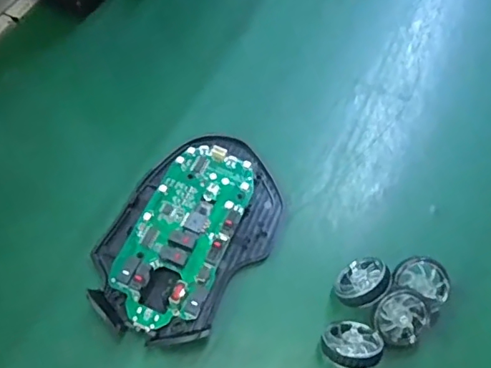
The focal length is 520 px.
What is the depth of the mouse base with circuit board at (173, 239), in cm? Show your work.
Endpoints: (251, 148), (115, 331)
True size ≈ 11.3 cm
Apparent size = √((251 − 115)² + (331 − 148)²) = 228 px
Depth = focal length × true size / apparent size = 520 × 11.3 / 228 = 25.8 cm
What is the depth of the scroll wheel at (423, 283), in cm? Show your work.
Endpoints: (398, 264), (448, 297)
True size ≈ 2.8 cm
Apparent size = √((448 − 398)² + (297 − 264)²) = 60 px
Depth = focal length × true size / apparent size = 520 × 2.8 / 60 = 24.3 cm
